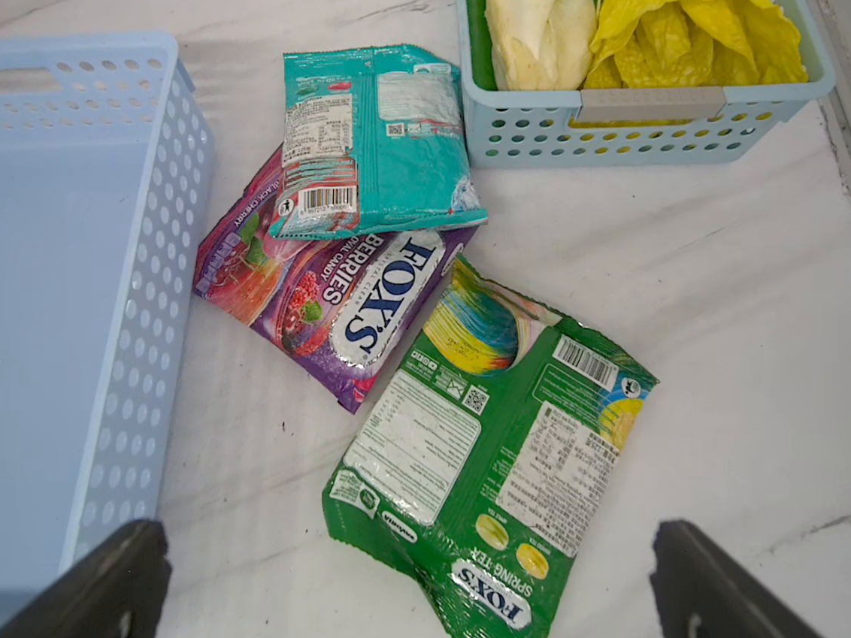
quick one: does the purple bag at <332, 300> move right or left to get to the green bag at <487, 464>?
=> right
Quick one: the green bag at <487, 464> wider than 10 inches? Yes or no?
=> no
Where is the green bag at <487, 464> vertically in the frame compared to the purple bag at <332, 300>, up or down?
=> down
